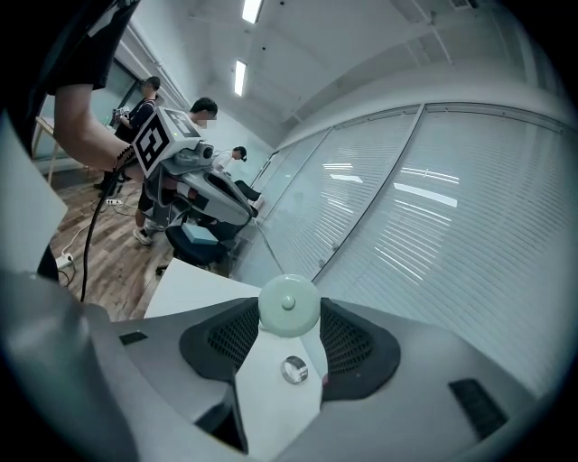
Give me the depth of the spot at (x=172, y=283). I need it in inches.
It's about 15.1 in away.
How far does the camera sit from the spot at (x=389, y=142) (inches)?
I'd say 25.8 in.
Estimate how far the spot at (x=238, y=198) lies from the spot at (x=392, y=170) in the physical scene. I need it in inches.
Just about 30.1 in.
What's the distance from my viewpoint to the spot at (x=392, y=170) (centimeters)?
Around 57.5 cm.
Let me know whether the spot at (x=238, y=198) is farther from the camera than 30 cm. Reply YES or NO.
NO.
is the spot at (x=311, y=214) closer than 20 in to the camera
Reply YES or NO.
NO.
